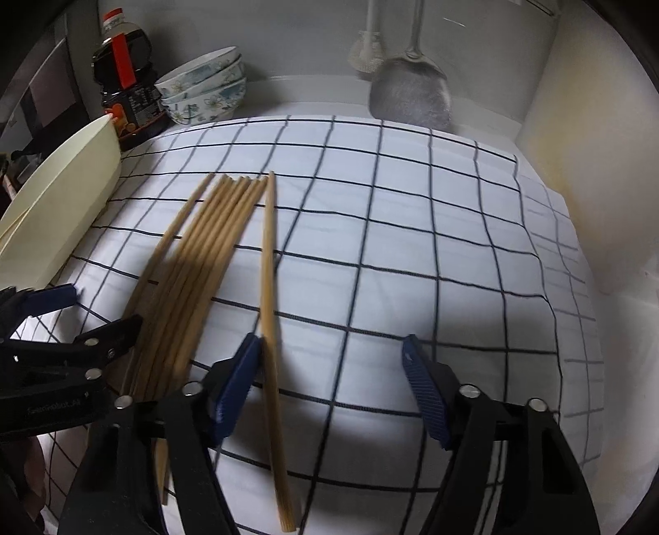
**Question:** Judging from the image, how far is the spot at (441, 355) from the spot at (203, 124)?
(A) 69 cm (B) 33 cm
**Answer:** B

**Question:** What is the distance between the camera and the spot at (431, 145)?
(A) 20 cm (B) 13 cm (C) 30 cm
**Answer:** A

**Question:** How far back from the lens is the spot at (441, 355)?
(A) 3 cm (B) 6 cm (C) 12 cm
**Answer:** C

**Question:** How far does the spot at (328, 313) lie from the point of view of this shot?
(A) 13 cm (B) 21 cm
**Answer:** A

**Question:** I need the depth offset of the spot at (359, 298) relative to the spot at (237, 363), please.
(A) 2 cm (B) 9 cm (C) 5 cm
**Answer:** C

